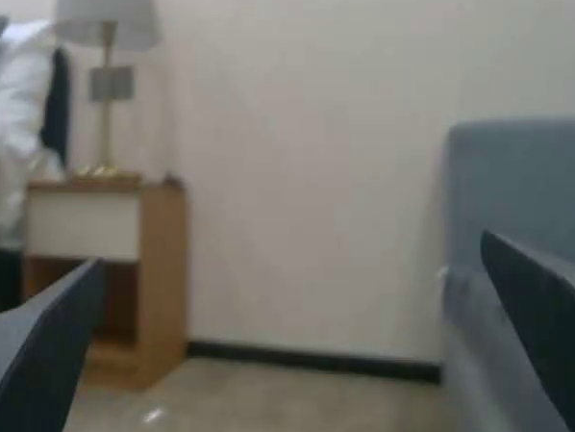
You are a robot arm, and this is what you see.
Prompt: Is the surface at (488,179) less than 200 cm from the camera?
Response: Yes.

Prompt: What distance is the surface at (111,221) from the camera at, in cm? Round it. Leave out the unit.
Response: 129

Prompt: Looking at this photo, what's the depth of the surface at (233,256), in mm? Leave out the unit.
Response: 1578

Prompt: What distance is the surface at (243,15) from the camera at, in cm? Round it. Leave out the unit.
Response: 156

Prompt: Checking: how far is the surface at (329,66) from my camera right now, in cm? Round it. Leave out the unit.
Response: 150

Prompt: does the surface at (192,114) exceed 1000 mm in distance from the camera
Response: Yes.

